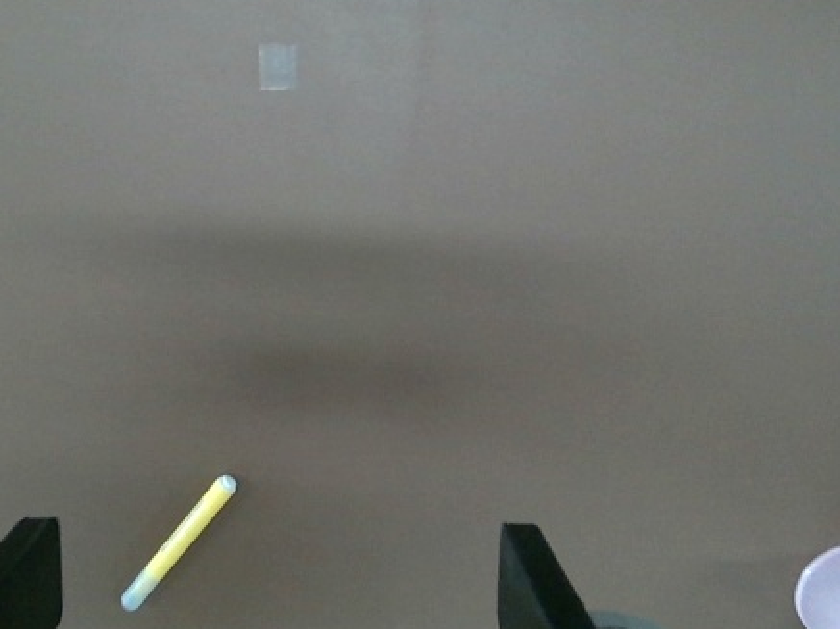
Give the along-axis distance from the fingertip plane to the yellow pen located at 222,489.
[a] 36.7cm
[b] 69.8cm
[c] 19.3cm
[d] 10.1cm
a
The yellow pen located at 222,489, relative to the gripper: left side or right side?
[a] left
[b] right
a
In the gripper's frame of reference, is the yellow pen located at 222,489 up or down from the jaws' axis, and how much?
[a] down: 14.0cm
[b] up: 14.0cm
a
